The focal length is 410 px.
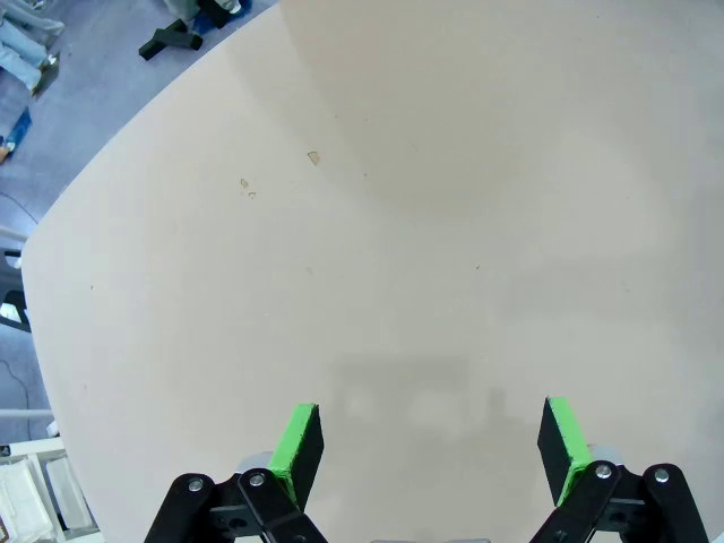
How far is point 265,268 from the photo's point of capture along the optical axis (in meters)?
0.28

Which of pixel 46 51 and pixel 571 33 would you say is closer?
pixel 571 33

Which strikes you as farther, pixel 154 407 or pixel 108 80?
pixel 108 80

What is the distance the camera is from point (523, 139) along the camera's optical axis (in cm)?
24.2

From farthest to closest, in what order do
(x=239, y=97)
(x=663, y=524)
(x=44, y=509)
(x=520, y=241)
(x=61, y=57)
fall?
(x=61, y=57)
(x=44, y=509)
(x=239, y=97)
(x=520, y=241)
(x=663, y=524)

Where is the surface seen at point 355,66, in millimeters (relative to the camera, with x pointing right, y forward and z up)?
(-4, 287, 162)

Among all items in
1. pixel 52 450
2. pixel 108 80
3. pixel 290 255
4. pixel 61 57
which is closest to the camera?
pixel 290 255

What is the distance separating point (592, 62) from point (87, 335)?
480 mm

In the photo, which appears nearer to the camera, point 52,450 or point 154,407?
point 154,407

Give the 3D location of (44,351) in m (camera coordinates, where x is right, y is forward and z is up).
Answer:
(-0.336, 0.338, -0.080)

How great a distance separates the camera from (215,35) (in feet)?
5.06

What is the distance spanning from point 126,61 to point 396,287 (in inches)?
88.55

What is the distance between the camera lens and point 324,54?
0.30 m

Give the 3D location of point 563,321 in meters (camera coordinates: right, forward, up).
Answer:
(0.119, 0.218, -0.027)

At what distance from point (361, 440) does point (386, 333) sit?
0.226 feet

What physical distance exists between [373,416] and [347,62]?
25.7cm

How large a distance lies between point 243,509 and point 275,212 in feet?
0.73

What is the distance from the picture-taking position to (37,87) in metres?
2.00

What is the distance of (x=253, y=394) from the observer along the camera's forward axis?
0.26 meters

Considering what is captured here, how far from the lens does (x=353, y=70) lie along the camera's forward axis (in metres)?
0.29

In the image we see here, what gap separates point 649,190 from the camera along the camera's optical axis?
213mm

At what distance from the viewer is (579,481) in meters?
0.08

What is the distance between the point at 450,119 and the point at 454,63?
49 mm
